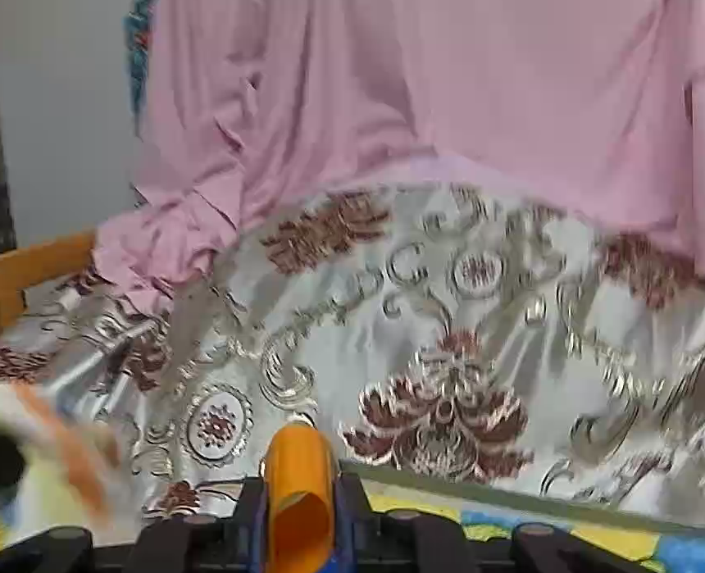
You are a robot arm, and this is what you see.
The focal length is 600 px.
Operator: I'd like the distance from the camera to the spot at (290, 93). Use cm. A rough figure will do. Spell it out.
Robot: One hundred six centimetres
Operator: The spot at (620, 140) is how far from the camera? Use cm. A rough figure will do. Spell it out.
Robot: Eighty-seven centimetres
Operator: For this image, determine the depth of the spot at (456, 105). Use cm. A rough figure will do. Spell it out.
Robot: Ninety-five centimetres
